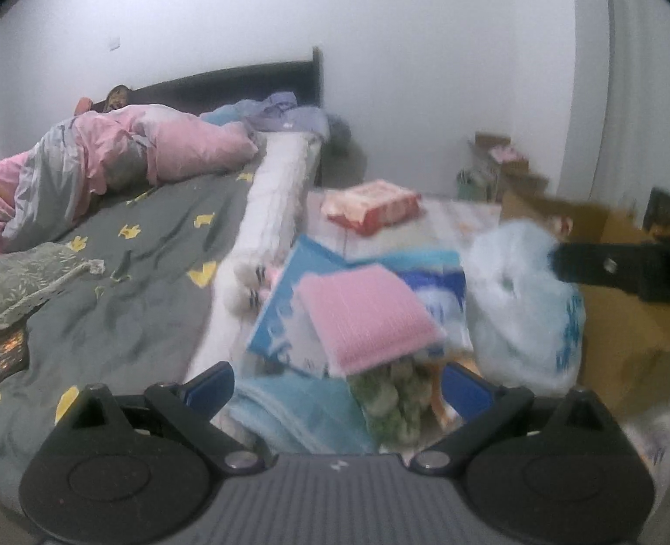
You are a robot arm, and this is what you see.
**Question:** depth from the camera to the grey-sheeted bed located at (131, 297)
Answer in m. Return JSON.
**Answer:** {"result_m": 0.35}

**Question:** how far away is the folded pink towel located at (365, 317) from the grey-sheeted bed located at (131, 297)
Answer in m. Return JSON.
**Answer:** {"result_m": 0.31}

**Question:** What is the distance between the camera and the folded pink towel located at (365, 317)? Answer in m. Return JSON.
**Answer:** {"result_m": 0.24}

